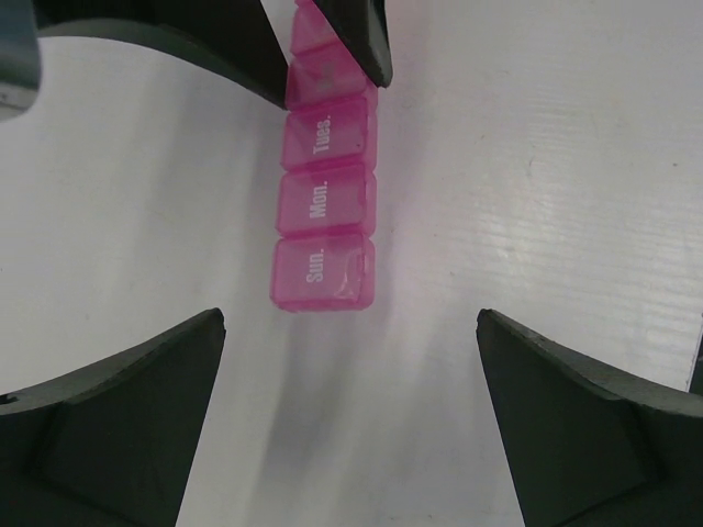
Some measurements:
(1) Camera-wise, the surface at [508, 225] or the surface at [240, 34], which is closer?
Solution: surface at [240, 34]
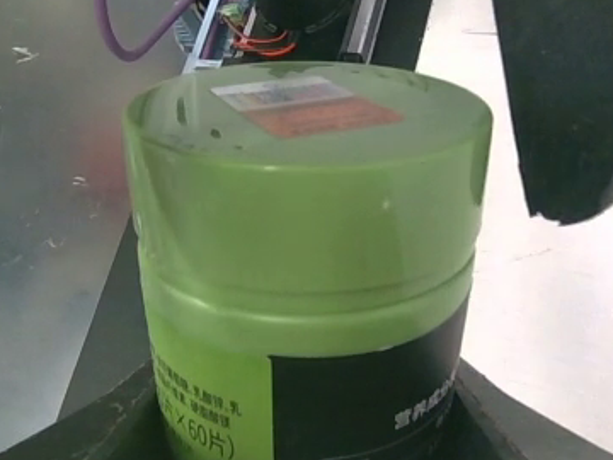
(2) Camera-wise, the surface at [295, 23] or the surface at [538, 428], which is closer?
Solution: surface at [538, 428]
